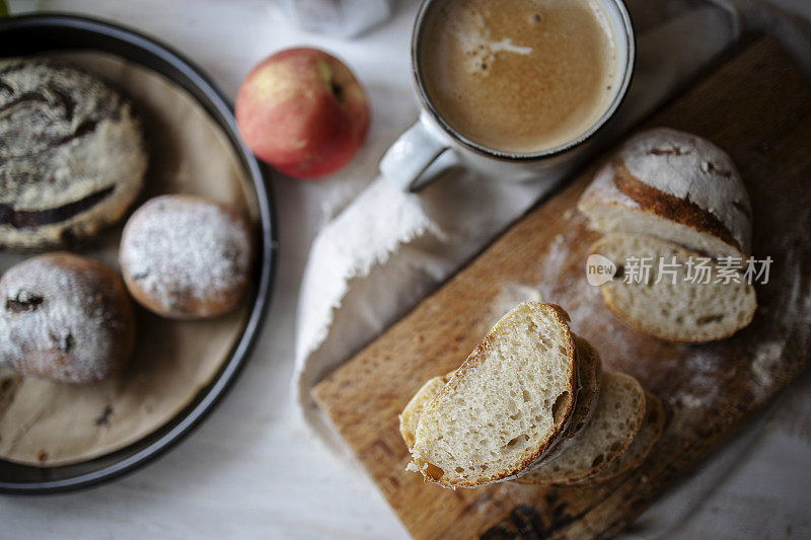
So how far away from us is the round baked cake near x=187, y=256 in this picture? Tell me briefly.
Close to 47.3cm.
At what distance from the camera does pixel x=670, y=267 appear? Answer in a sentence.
The camera is 45.3cm from pixel x=670, y=267.
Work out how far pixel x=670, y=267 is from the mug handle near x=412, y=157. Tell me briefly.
Looks like 14.8cm.
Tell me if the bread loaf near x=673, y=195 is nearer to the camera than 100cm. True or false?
true
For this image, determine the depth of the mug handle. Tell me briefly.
About 43.1cm from the camera.
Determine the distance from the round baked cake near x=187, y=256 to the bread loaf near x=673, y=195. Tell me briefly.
Somewhere around 25.8cm.
